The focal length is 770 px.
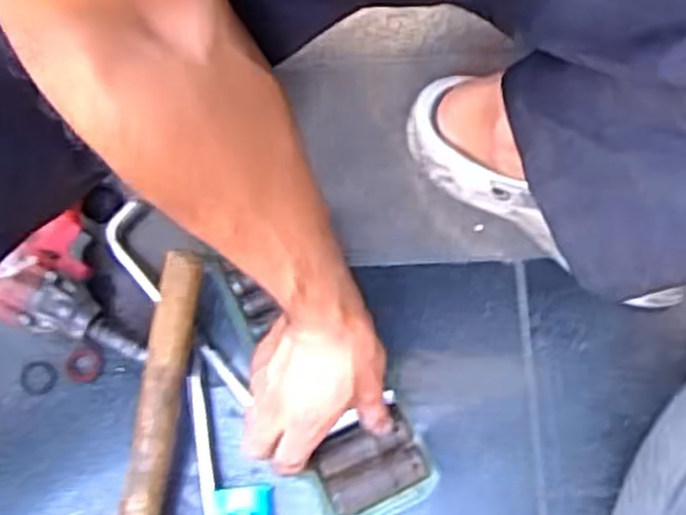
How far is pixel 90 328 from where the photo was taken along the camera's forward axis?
64.7 centimetres

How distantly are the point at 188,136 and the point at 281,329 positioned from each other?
0.730 ft

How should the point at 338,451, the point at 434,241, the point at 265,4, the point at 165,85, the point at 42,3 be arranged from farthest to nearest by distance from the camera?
1. the point at 434,241
2. the point at 338,451
3. the point at 265,4
4. the point at 165,85
5. the point at 42,3

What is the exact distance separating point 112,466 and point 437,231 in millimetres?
347

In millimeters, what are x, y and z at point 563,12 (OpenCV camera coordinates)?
(126, -140, 439)

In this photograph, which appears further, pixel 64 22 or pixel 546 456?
pixel 546 456

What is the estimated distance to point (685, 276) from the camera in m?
0.48

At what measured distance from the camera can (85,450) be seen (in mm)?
653

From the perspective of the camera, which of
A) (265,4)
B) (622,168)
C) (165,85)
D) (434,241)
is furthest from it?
(434,241)

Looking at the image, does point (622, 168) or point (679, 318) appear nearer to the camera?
point (622, 168)

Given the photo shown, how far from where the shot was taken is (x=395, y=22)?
2.261 feet

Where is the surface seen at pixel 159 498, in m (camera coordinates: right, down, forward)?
(-0.145, 0.191, 0.609)

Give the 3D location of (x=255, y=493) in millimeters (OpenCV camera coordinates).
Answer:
(-70, 190, 620)

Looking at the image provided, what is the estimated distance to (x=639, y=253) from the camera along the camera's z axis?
50.4 cm

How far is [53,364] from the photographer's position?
2.184 ft

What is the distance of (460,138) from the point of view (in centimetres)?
65.1

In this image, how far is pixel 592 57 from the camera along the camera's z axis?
425mm

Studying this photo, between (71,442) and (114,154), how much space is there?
0.39 meters

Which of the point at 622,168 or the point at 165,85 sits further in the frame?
the point at 622,168

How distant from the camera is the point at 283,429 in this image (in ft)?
1.84

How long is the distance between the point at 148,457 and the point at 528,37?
1.373 feet

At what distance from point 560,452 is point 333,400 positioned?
0.22m

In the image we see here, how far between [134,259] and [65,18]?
42.0 centimetres
